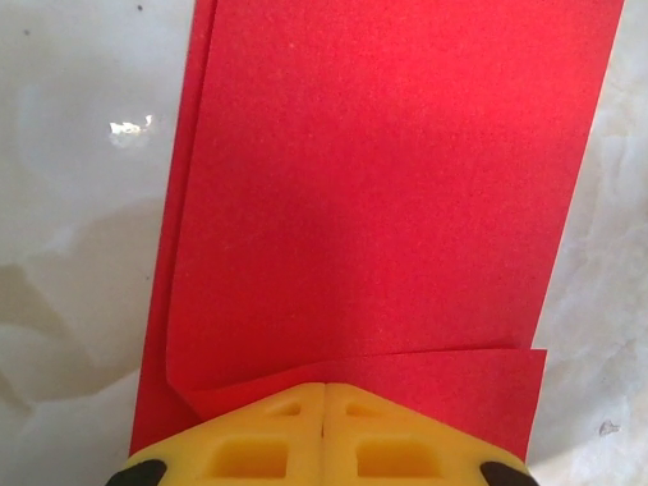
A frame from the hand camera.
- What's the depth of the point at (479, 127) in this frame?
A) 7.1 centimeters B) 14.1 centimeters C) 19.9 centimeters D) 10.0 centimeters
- D) 10.0 centimeters
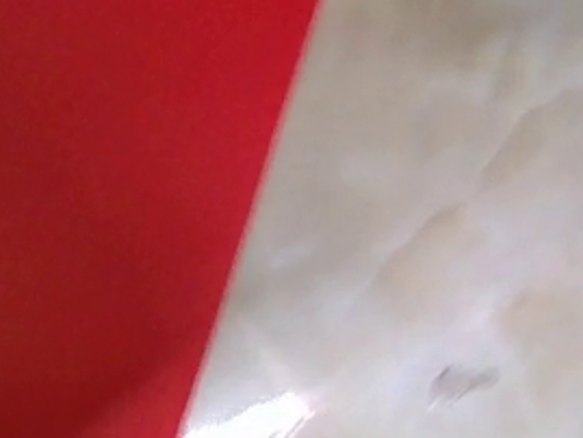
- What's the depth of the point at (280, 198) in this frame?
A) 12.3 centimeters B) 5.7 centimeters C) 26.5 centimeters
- A) 12.3 centimeters
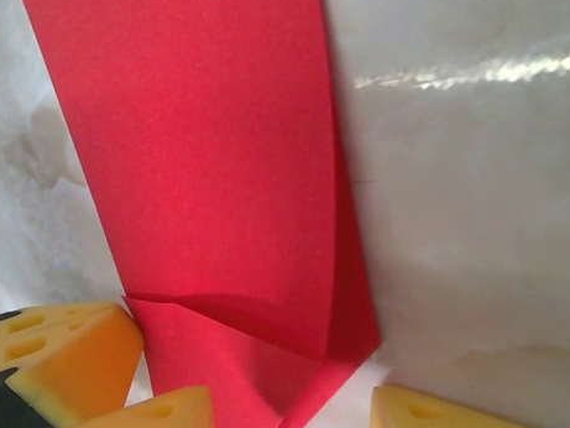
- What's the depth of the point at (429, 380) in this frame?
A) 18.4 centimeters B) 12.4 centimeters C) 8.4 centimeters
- C) 8.4 centimeters
